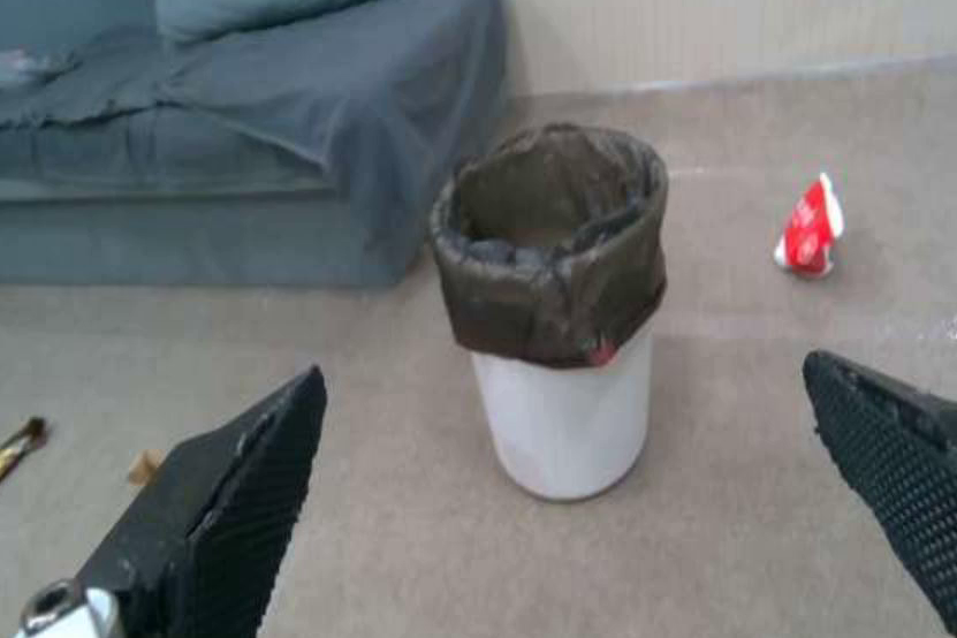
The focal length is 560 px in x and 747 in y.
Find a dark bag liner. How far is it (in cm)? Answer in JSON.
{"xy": [544, 225], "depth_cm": 72.5}
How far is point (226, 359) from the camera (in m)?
1.018
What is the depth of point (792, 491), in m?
0.613
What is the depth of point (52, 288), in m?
1.361
